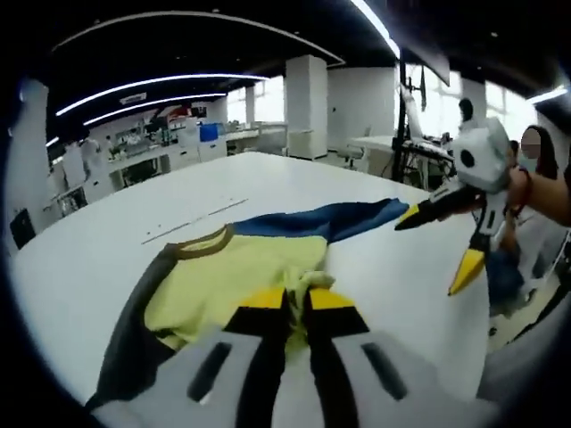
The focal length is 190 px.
more distant of pixel (x=351, y=136) / pixel (x=281, y=179):
pixel (x=351, y=136)
distance camera to pixel (x=291, y=115) (metres):
4.29
less depth (pixel (x=260, y=196) vs pixel (x=319, y=49)):
pixel (x=260, y=196)
viewer distance to pixel (x=329, y=334) (metres):
0.06
